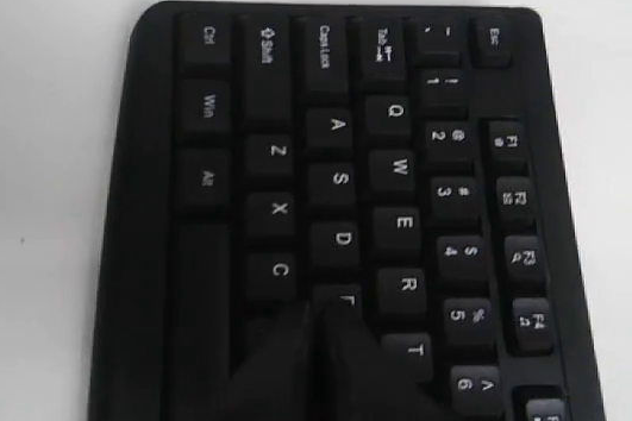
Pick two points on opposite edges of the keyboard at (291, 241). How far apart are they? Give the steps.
Physical size ≈ 14.5 cm
Opposite edges: (106, 228), (577, 263)
Size in the image = √((577 - 106)² + (263 - 228)²) = 472 px
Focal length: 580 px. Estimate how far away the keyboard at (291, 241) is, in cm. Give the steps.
Depth = focal length · physical size / size in the image = 580 · 14.5 / 472 = 17.8 cm
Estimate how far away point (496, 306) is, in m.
0.17
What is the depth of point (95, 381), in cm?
16.8
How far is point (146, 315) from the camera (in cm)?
16.9
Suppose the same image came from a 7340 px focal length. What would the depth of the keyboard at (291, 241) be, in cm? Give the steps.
Depth = focal length · physical size / size in the image = 7340 · 14.5 / 472 = 225.5 cm
